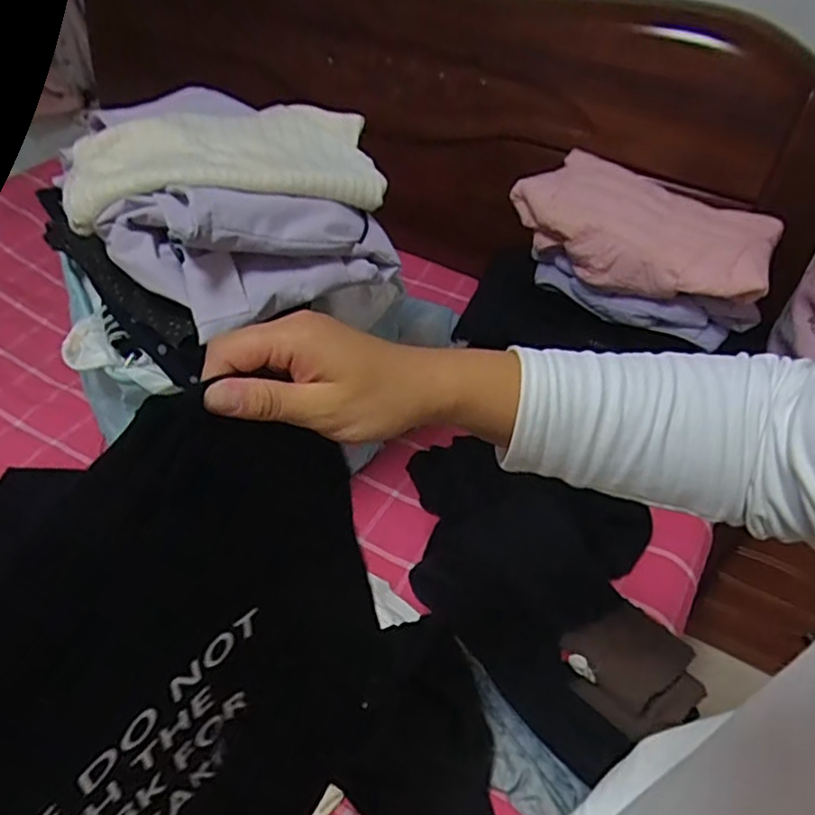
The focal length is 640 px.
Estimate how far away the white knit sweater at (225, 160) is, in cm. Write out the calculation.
Edges: (63, 201), (384, 175)
True size: about 33.3 cm
Size in the image = sqrt((384 - 63)^2 + (201 - 175)^2) = 322 px
Distance = focal length * true size / size in the image = 640 * 33.3 / 322 = 66.2 cm
